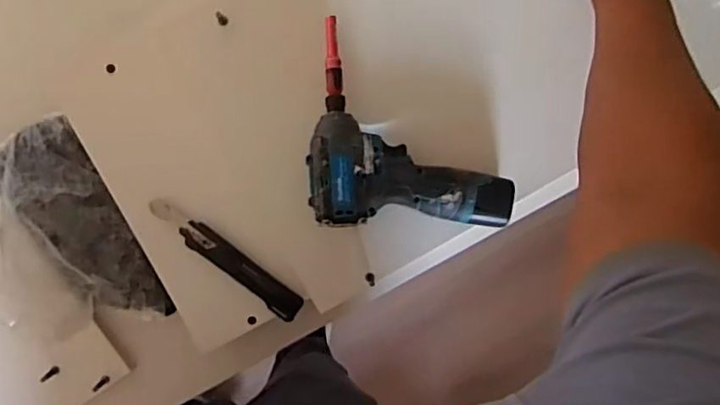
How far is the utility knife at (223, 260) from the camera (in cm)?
63.3
